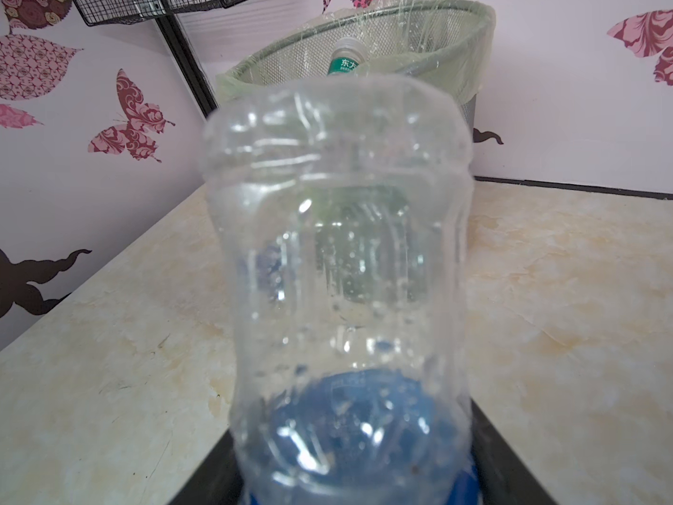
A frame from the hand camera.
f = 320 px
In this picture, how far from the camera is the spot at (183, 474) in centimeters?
36.3 cm
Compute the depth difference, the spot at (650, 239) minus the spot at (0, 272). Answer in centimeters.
-22.5 cm
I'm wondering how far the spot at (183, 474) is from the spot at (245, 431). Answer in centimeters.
35.7 cm
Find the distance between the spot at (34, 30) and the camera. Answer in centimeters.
56.5 cm
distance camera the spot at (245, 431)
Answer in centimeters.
8.4 cm
